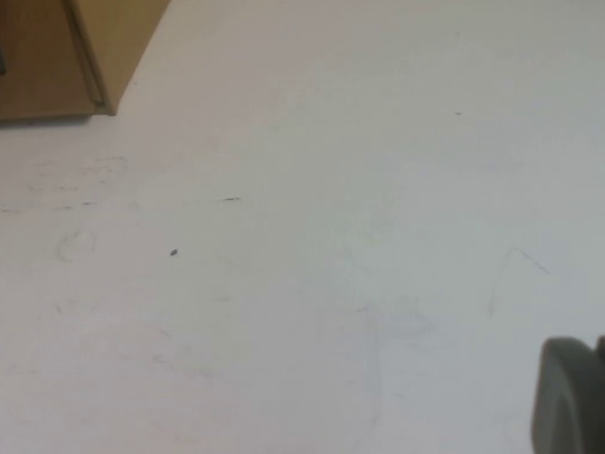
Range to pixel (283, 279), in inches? Approx. 12.4 in.
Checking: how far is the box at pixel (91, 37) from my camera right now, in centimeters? Approx. 41.0 cm.
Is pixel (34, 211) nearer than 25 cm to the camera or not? No.
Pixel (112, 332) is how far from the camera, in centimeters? Approx. 30.2 cm.
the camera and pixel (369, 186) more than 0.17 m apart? Yes.
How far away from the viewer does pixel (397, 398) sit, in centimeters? Approx. 26.1 cm.
